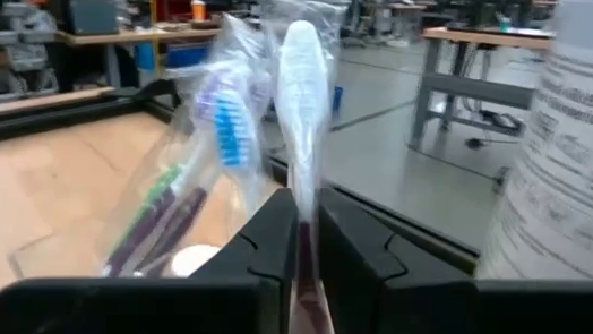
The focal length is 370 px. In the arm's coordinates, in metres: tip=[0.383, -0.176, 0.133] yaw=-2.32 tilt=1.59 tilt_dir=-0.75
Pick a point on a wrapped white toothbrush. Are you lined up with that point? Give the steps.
Wrapped white toothbrush: at (301, 82)
Spot straight below the gripper: (301, 201)
Error right in the image ~ 0.000 m
Error up in the image ~ 0.016 m
Image right, in the arm's axes = (cos(yaw), sin(yaw)) = (cos(-2.32), sin(-2.32)) = (-0.681, -0.732)
Image up, in the arm's axes = (-sin(yaw), cos(yaw)) = (0.732, -0.681)
Move = error right * image right + error up * image up = 0.000 * (-0.681, -0.732) + 0.016 * (0.732, -0.681) = (0.012, -0.011) m
Goal = tip + move = (0.383, -0.176) + (0.012, -0.011) = (0.395, -0.187) m
Distance to move = sqrt(0.012**2 + (-0.011)**2) = 0.016 m
Lined up (within 0.02 m)? 0.016 < 0.02, so yes
